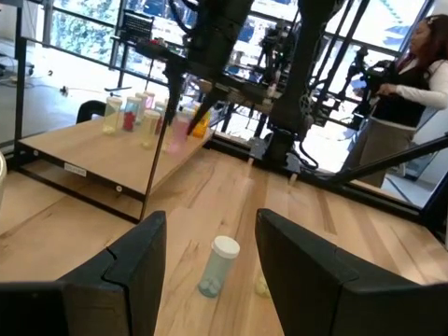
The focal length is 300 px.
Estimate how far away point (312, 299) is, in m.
0.068
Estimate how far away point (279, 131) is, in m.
0.726
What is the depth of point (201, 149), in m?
0.734
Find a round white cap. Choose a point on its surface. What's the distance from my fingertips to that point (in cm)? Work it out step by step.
Where the fingertips would meet: pixel (211, 224), depth ≈ 11.0 cm
Round white cap: pixel (224, 245), depth ≈ 30.1 cm
Forward = object depth − fingertip depth = 30.1 − 11.0 = 19.1 cm
Right of the fingertips ≈ 3.1 cm
Down from the fingertips ≈ 5.5 cm
Total distance = √(forward² + right² + down²) = √(19.1² + 3.1² + 5.5²) = 20.1 cm
